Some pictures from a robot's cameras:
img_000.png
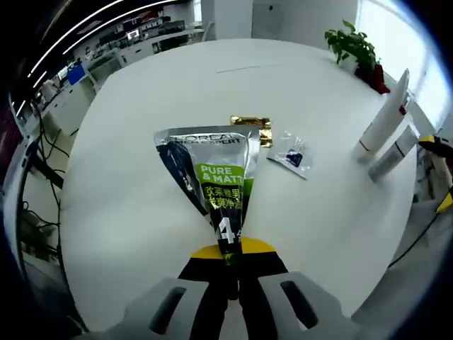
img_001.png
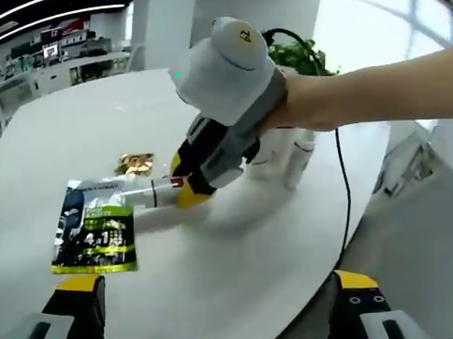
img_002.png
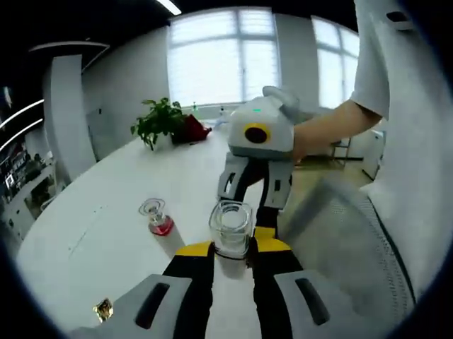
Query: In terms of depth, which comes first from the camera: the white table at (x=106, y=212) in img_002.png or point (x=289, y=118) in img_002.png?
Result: point (x=289, y=118) in img_002.png
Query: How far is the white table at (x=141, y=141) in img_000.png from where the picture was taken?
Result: 8.6 inches
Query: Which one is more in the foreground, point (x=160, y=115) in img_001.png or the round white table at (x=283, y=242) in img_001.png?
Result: the round white table at (x=283, y=242) in img_001.png
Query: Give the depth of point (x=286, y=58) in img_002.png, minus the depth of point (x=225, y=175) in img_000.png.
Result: 64.0 inches
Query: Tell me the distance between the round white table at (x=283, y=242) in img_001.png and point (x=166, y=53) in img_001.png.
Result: 121.1 inches
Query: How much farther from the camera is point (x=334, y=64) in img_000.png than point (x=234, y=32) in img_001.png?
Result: 18.9 inches
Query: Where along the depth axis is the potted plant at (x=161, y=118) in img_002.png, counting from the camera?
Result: 31.6 inches
